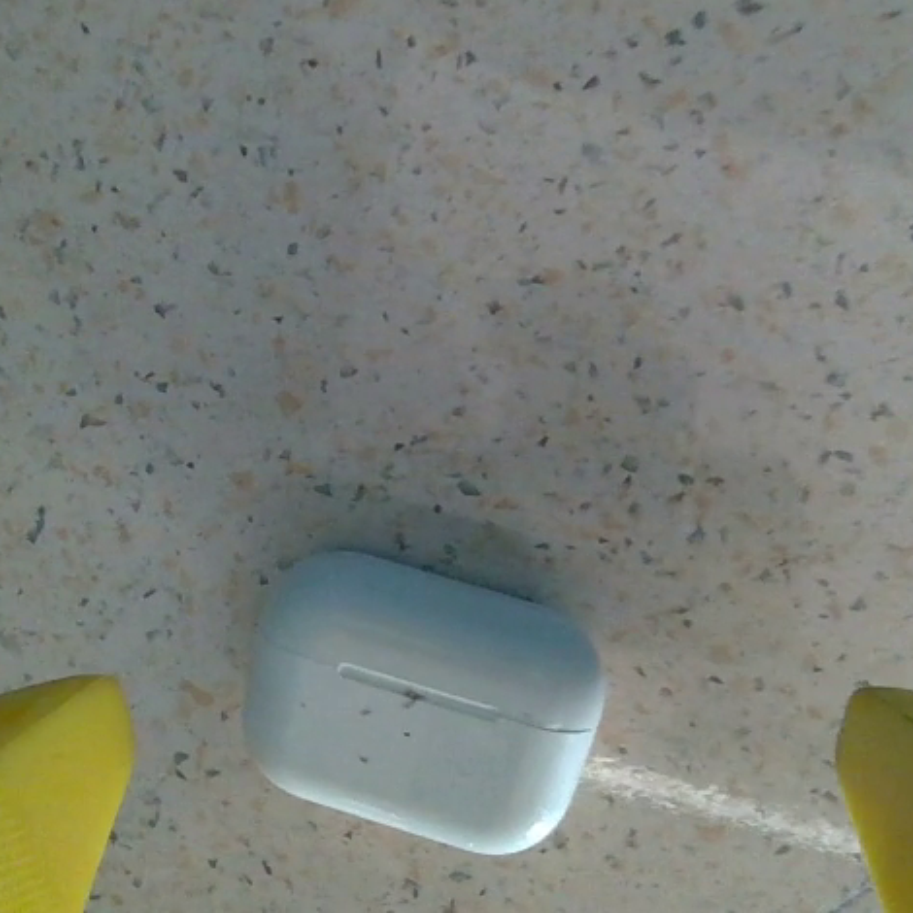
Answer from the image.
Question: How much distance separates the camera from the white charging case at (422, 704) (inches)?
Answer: About 4.7 in

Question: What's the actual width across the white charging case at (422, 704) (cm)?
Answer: About 5.8 cm

